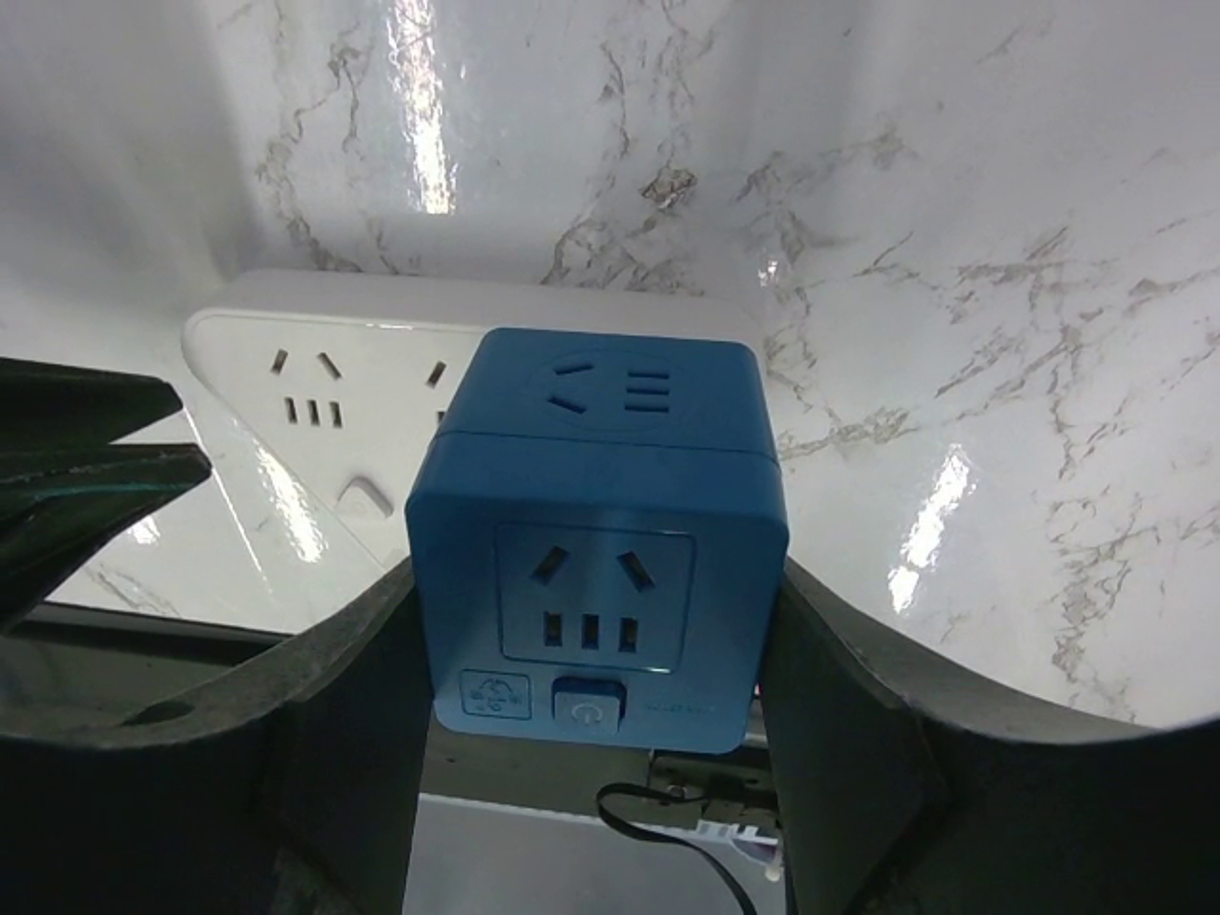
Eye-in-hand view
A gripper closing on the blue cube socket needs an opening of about 6 cm.
